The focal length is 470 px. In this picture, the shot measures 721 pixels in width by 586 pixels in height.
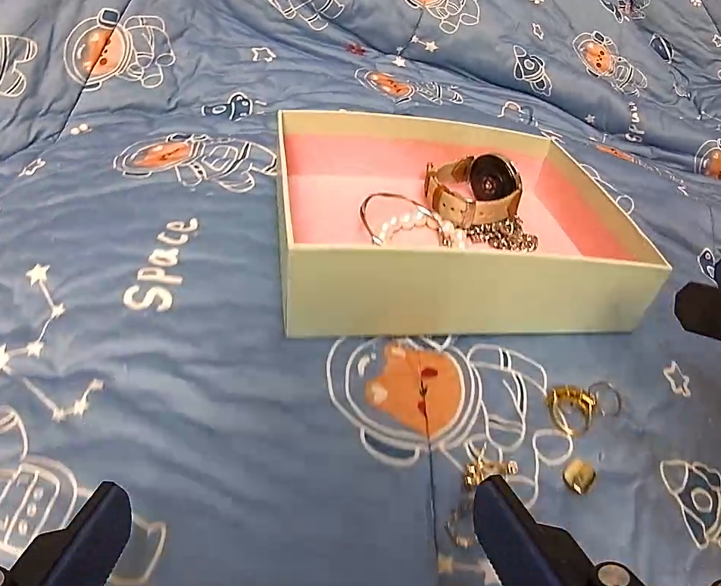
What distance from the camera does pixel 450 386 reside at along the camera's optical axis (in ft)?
0.63

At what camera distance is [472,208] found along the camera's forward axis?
266 millimetres

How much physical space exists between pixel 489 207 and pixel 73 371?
0.24 m

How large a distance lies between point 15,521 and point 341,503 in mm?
114

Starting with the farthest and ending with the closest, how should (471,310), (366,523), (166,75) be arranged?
(166,75)
(471,310)
(366,523)

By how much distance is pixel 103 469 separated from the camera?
13.3 cm

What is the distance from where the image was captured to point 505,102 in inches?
19.76

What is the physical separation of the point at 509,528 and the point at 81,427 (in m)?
0.15

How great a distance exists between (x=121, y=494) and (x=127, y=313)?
0.11 m

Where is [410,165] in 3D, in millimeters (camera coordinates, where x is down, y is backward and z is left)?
(-89, -316, -36)

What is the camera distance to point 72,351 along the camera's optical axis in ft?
0.56

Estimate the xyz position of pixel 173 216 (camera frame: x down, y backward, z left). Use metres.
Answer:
(-0.046, -0.252, 0.107)

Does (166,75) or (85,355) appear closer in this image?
(85,355)

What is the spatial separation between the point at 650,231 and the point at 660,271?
15.5 cm

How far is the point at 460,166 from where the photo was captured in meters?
0.31

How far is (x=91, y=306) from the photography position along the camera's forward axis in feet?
0.63

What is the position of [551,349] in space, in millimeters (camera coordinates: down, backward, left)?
(26, -219, -97)

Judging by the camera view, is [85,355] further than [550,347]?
No

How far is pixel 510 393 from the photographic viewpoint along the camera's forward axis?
0.19m

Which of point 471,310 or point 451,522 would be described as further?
point 471,310

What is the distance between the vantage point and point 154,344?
181 millimetres

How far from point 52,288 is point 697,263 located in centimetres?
45.2

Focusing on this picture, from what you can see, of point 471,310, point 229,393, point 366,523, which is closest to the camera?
point 366,523
